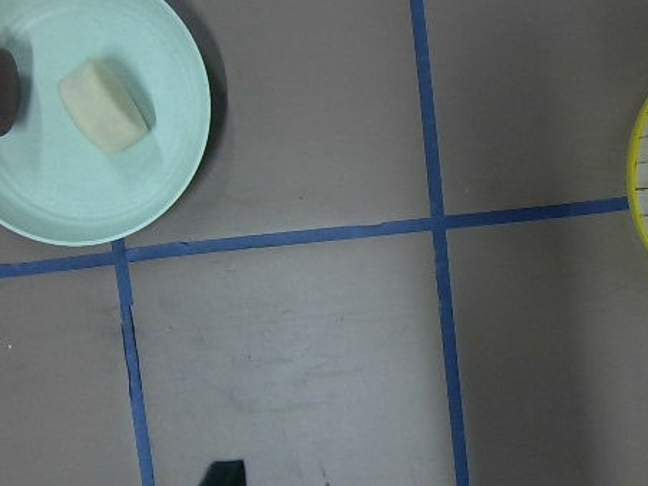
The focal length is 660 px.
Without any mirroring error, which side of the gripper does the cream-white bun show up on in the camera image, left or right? left
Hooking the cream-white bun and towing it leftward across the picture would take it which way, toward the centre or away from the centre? away from the centre
